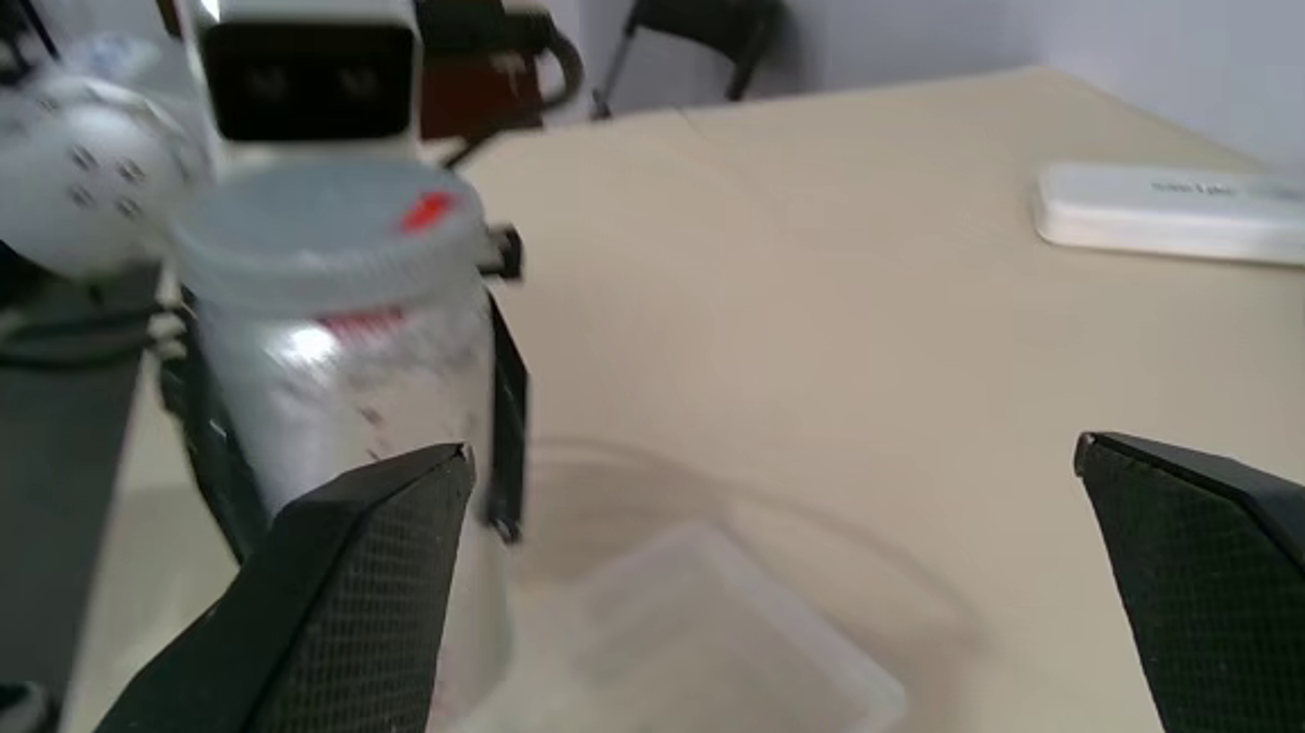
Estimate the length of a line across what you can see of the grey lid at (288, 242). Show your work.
Real size ≈ 4.9 cm
Edge pixels: (177, 261), (480, 211)
Size in the image = √((480 − 177)² + (261 − 211)²) = 307 px
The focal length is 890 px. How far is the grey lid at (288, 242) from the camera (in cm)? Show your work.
Distance from the camera = focal length × real size ÷ size in the image = 890 × 4.9 ÷ 307 = 14.2 cm
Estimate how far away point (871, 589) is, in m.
0.343
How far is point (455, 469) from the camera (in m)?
0.097
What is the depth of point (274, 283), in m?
0.136
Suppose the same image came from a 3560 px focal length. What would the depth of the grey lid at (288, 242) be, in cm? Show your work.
Distance from the camera = focal length × real size ÷ size in the image = 3560 × 4.9 ÷ 307 = 56.8 cm
